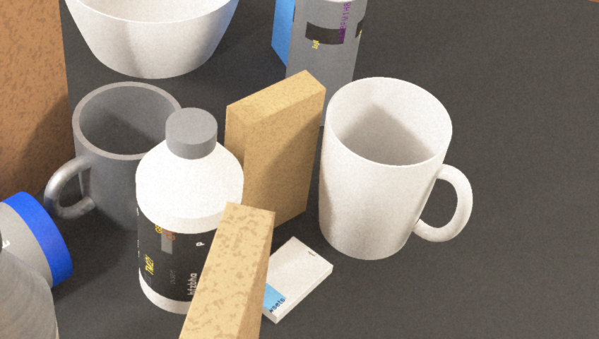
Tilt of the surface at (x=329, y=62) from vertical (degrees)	0
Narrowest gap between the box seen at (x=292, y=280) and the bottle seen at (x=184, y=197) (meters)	0.004
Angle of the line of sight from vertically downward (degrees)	43
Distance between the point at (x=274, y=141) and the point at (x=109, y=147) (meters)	0.153
